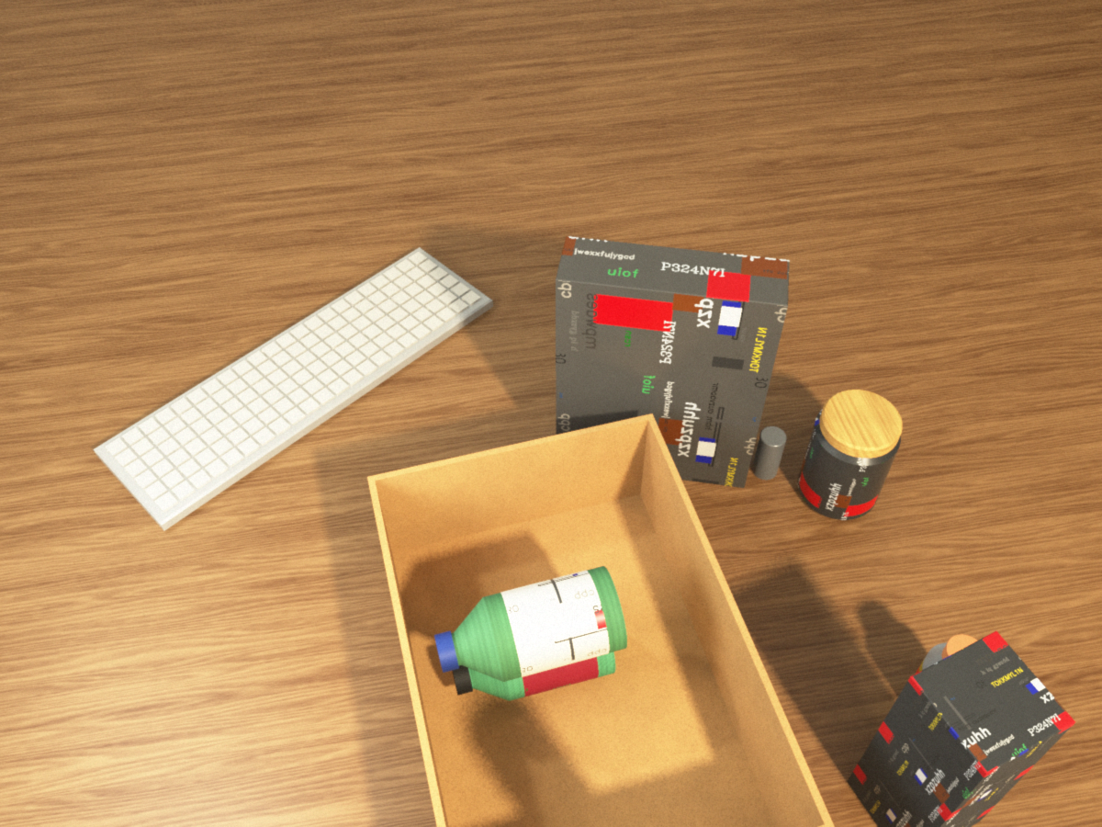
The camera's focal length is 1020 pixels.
- distance camera the cylinder seen at (769, 452)
a: 1546 mm
b: 2417 mm
c: 989 mm
d: 3779 mm
- c
- Which one is deeper in the image, the bottle seen at (538, 627) or the box seen at (958, 739)?
a: the box
b: the bottle
- b
- Does the camera see the surface at (952, 454) at a greater distance than the surface at (410, 483)?
a: Yes
b: No
- a
